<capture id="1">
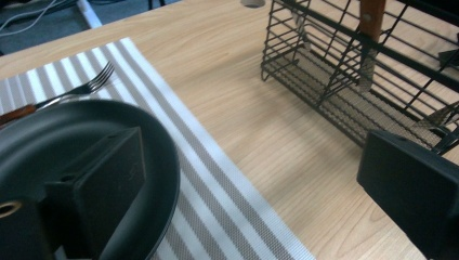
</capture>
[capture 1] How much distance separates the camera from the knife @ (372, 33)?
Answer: I'd estimate 16.9 cm.
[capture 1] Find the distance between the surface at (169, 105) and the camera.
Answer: Maybe 30.0 cm.
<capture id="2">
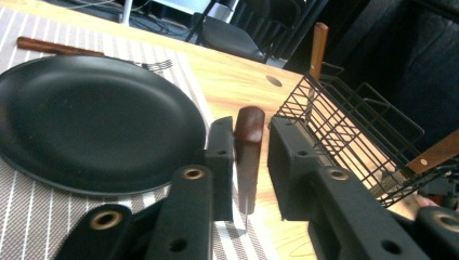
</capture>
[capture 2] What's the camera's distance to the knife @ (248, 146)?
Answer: Estimated at 9.4 cm.
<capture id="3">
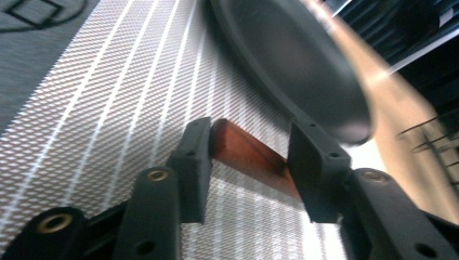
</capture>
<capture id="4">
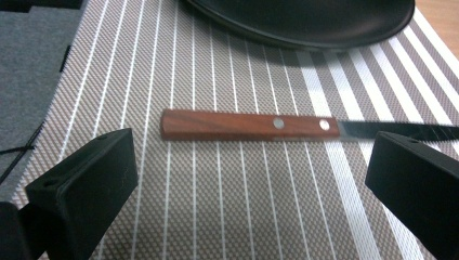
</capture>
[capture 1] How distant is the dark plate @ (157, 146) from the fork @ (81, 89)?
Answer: Roughly 15.6 cm.
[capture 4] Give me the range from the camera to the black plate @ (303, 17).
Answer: Depth: 19.3 cm.
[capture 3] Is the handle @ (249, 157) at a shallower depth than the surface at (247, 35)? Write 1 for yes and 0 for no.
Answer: 1
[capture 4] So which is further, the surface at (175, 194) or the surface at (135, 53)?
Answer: Probably the surface at (135, 53).
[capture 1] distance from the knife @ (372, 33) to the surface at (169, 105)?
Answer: It comes to 22.6 cm.
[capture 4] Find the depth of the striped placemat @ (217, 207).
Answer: 11.2 cm from the camera.
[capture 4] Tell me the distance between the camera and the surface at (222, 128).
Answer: Close to 12.3 cm.
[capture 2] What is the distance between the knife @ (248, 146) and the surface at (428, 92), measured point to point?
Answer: Estimated: 146.5 cm.
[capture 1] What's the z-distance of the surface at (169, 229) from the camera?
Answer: Estimated at 21.3 cm.
